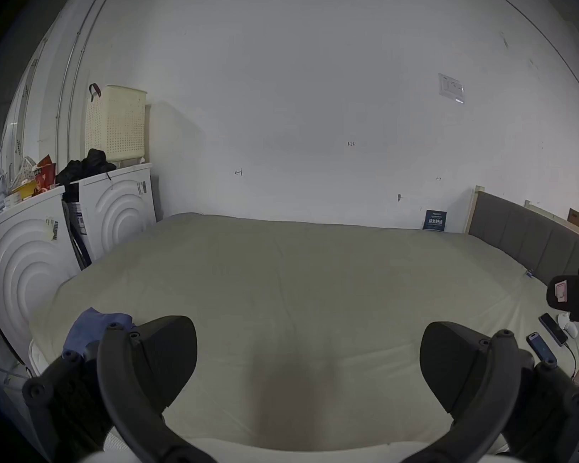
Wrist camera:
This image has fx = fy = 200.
- camera-to-pixel x=431, y=218 minus camera-to-pixel x=368, y=257?
a: 793 millimetres b: 365 millimetres
- b
- camera-to-pixel x=431, y=315 minus camera-to-pixel x=358, y=389?
a: 150 millimetres b: 306 millimetres
- a
- camera-to-pixel x=336, y=144 minus camera-to-pixel x=442, y=270?
a: 1684 millimetres b: 820 millimetres c: 399 millimetres
- c
- What's the camera depth reading for pixel x=447, y=172?
a: 3905 millimetres b: 1973 millimetres c: 504 millimetres d: 997 millimetres
- d
- Straight-line distance, pixel x=336, y=144 to pixel x=447, y=172?
a: 1404 millimetres b: 770 millimetres
- b
- If I drew a straight line from pixel x=442, y=270 to pixel x=358, y=389, how long would it be?
a: 119 millimetres b: 205 millimetres c: 355 millimetres d: 613 millimetres
- d
- Measure the straight-line distance from pixel x=431, y=315 to pixel x=431, y=218.
a: 940 millimetres b: 1961 millimetres
- a
